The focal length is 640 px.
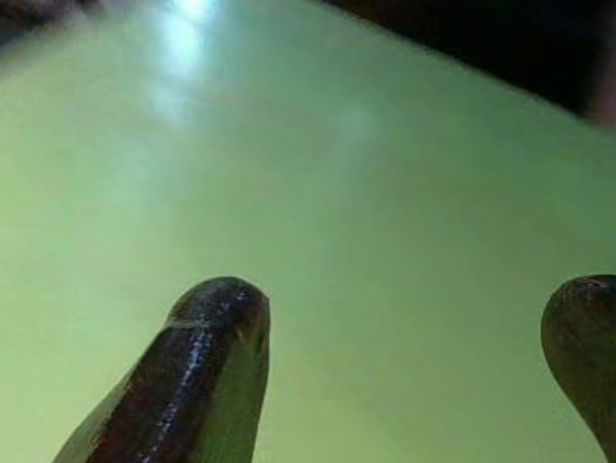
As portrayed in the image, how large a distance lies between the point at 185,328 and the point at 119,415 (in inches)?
0.68

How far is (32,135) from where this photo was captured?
361 millimetres

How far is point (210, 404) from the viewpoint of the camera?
0.228 feet

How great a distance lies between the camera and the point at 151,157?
1.225 ft

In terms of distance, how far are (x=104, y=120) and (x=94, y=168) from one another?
0.162ft

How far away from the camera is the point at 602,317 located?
0.279ft

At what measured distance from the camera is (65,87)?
1.336 ft

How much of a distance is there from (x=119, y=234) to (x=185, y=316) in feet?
0.800

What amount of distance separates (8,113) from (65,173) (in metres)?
0.058

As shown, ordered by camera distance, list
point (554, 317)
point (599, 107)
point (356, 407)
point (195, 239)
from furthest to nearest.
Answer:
point (599, 107) → point (195, 239) → point (356, 407) → point (554, 317)

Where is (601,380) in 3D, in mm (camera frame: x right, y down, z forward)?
(42, 21, 86)

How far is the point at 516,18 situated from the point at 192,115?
61.2 centimetres

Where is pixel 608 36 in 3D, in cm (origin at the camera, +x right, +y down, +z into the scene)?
(43.3, -28.0, 89.6)

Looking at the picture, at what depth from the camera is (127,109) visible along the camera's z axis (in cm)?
40.6

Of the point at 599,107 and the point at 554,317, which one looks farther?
the point at 599,107

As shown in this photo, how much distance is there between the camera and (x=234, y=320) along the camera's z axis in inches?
3.35

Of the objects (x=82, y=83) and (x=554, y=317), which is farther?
(x=82, y=83)

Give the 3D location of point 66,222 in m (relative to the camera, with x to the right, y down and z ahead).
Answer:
(-0.113, -0.004, 0.316)

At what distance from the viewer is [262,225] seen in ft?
1.156

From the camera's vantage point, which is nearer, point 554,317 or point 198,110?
point 554,317

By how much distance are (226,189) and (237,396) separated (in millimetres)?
294

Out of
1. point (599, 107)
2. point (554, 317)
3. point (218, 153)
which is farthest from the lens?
point (599, 107)

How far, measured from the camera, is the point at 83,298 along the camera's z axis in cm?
28.1
